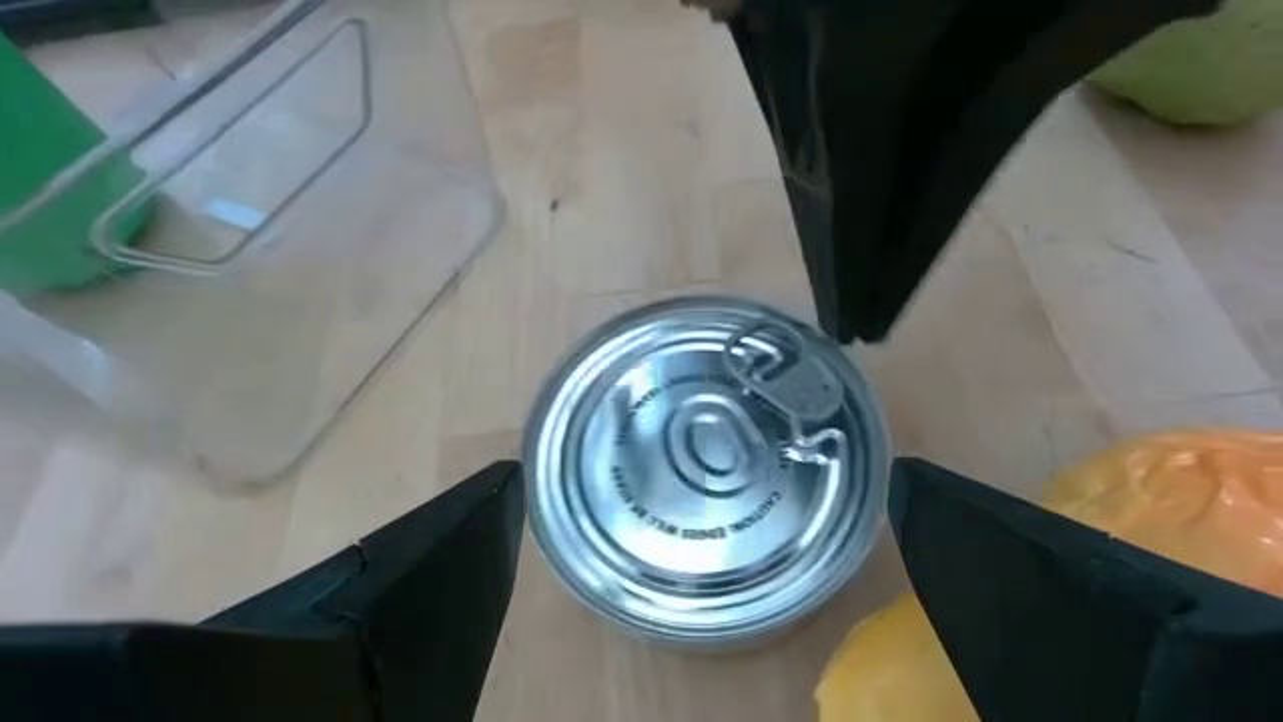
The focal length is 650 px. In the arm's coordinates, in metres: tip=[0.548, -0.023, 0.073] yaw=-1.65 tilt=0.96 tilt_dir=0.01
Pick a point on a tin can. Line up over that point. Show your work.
Tin can: pixel (706, 468)
Going straight down, the gripper lands at: (715, 547)
Error right in the image ≈ -0.001 m
Error up in the image ≈ 0.017 m
Image right, in the arm's axes = (cos(yaw), sin(yaw)) = (cos(-1.65), sin(-1.65)) = (-0.079, -0.997)
Image up, in the arm's axes = (-sin(yaw), cos(yaw)) = (0.997, -0.079)
Move = error right · image right + error up · image up = -0.001 · (-0.079, -0.997) + 0.017 · (0.997, -0.079) = (0.017, 0.000) m
Goal = tip + move = (0.548, -0.023) + (0.017, 0.000) = (0.565, -0.023) m
Length of the move = √(0.017² + 0.000²) = 0.017 m
Lined up already (within 0.02 m)? 0.017 < 0.02, so yes
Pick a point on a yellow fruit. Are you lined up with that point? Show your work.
Yellow fruit: pixel (1143, 524)
Going straight down, the gripper lands at: (715, 547)
Error right in the image ≈ 0.077 m
Error up in the image ≈ -0.005 m (measured parallel to the ground, though from here the point appears above the landing spot)
Image right, in the arm's axes = (cos(yaw), sin(yaw)) = (cos(-1.65), sin(-1.65)) = (-0.079, -0.997)
Image up, in the arm's axes = (-sin(yaw), cos(yaw)) = (0.997, -0.079)
Move = error right · image right + error up · image up = 0.077 · (-0.079, -0.997) + (-0.005) · (0.997, -0.079) = (-0.011, -0.076) m
Goal = tip + move = (0.548, -0.023) + (-0.011, -0.076) = (0.537, -0.099) m
Length of the move = √((-0.011)² + (-0.076)²) = 0.077 m
Lined up (within 0.02 m)? 0.077 ≥ 0.02, so no
